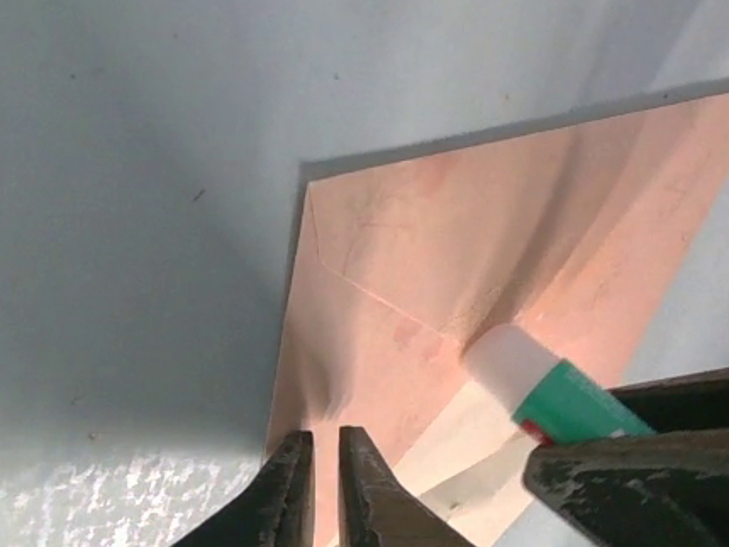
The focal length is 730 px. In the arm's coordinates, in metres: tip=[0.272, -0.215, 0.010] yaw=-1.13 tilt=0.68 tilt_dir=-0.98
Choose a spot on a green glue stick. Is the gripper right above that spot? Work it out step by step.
Green glue stick: at (563, 408)
Spot straight below the gripper: (309, 434)
Error right in the picture ≈ 0.050 m
Error up in the picture ≈ -0.004 m
Picture right, in the arm's axes = (cos(yaw), sin(yaw)) = (cos(-1.13), sin(-1.13)) = (0.427, -0.904)
Picture up, in the arm's axes = (-sin(yaw), cos(yaw)) = (0.904, 0.427)
Move = error right * picture right + error up * picture up = 0.050 * (0.427, -0.904) + (-0.004) * (0.904, 0.427) = (0.018, -0.047) m
Target = tip + move = (0.272, -0.215) + (0.018, -0.047) = (0.290, -0.262) m
Distance to move = sqrt(0.018^2 + (-0.047)^2) = 0.050 m
Lined up (within 0.02 m)? 0.050 >= 0.02, so no
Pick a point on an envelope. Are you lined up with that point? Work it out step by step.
Envelope: at (524, 231)
Spot straight below the gripper: (309, 434)
Error right in the picture ≈ 0.058 m
Error up in the picture ≈ 0.027 m
Picture right, in the arm's axes = (cos(yaw), sin(yaw)) = (cos(-1.13), sin(-1.13)) = (0.427, -0.904)
Picture up, in the arm's axes = (-sin(yaw), cos(yaw)) = (0.904, 0.427)
Move = error right * picture right + error up * picture up = 0.058 * (0.427, -0.904) + 0.027 * (0.904, 0.427) = (0.049, -0.041) m
Target = tip + move = (0.272, -0.215) + (0.049, -0.041) = (0.321, -0.256) m
Distance to move = sqrt(0.049^2 + (-0.041)^2) = 0.064 m
Lined up (within 0.02 m)? 0.064 >= 0.02, so no
